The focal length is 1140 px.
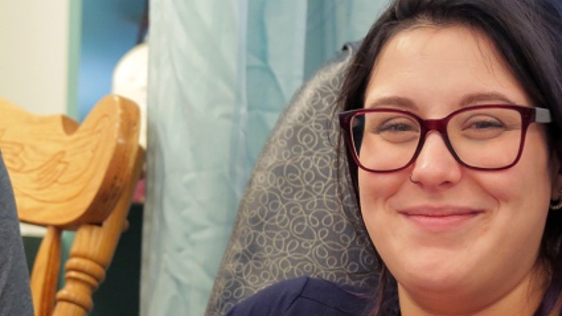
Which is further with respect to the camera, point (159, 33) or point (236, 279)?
point (159, 33)

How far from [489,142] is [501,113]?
0.03 m

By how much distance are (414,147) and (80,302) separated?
0.70 meters

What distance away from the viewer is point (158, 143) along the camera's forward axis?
173cm

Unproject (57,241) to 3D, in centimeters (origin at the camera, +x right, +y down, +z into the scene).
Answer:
(-33, 12, 166)

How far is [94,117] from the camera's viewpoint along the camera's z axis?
5.46 ft

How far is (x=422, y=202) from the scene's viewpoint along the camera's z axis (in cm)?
106

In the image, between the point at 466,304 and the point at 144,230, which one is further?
the point at 144,230

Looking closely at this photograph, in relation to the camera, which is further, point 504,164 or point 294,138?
point 294,138

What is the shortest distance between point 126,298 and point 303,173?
0.79 metres

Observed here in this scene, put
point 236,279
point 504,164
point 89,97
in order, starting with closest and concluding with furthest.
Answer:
1. point 504,164
2. point 236,279
3. point 89,97

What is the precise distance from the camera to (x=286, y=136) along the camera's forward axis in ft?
4.58

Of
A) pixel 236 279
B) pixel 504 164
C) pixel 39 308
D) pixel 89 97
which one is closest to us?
pixel 504 164

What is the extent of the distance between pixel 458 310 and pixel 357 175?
19 cm

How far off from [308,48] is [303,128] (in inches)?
20.1

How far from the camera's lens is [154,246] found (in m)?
1.72

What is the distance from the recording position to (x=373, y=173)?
109 centimetres

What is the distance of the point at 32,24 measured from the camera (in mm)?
2072

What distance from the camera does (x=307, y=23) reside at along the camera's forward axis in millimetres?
1868

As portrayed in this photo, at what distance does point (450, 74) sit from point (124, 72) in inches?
36.9

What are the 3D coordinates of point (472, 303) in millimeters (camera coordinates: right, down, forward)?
(182, 139, 1108)

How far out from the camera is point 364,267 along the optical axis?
1314mm

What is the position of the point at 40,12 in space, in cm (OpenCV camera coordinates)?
(-44, -27, 207)
